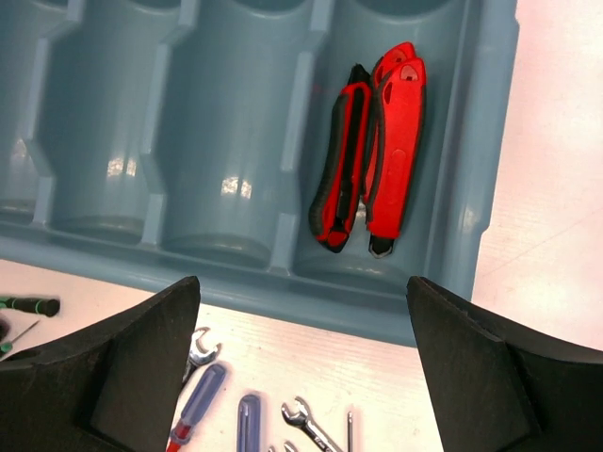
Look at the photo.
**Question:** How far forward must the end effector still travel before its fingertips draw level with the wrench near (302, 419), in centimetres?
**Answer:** 1.3 centimetres forward.

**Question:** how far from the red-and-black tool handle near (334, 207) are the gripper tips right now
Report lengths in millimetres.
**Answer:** 164 millimetres from the fingertips.

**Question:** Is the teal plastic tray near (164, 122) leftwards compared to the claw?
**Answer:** yes

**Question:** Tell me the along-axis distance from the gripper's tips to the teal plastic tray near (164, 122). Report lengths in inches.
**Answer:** About 7.5 inches, forward only.

